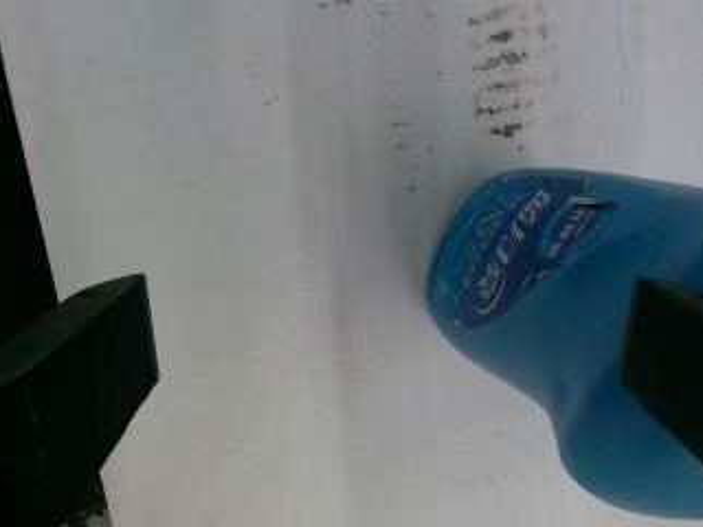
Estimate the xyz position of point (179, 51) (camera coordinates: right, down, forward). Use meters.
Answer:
(-0.082, -0.101, 0.225)

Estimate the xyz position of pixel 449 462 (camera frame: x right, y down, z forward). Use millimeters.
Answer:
(56, 114, 274)

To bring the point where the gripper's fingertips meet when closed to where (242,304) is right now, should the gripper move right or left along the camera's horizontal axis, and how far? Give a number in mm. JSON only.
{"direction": "left", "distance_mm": 63}

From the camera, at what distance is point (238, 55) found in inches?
8.95

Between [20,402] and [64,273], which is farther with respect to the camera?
[64,273]

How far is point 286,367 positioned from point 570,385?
16.0 centimetres

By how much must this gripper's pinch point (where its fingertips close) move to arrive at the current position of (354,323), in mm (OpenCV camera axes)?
(-4, 26, 143)

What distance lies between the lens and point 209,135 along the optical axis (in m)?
0.233

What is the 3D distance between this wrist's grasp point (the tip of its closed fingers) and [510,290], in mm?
75

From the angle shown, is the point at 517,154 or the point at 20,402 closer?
the point at 20,402

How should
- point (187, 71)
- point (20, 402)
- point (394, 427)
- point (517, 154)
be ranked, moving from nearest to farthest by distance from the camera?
point (20, 402) < point (187, 71) < point (517, 154) < point (394, 427)

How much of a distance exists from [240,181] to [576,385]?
0.176 m

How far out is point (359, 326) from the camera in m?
0.256

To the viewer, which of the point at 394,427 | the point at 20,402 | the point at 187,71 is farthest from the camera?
the point at 394,427

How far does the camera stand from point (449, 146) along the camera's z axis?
0.797ft

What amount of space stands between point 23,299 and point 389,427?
25.7 cm

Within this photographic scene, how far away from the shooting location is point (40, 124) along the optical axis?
8.86 inches

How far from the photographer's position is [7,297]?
1.028 feet

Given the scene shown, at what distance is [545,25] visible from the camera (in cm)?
23.6

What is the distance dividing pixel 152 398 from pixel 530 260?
0.204m

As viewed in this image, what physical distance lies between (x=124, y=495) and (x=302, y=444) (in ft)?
0.339

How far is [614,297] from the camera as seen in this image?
0.124m

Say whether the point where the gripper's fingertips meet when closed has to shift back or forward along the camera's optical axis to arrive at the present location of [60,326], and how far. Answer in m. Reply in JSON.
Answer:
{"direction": "back", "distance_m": 0.040}

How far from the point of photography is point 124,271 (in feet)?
0.790

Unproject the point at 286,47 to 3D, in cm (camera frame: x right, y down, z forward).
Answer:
(-3.1, -10.4, 22.8)

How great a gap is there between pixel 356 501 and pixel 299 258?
0.477 feet

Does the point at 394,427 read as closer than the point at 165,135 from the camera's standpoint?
No
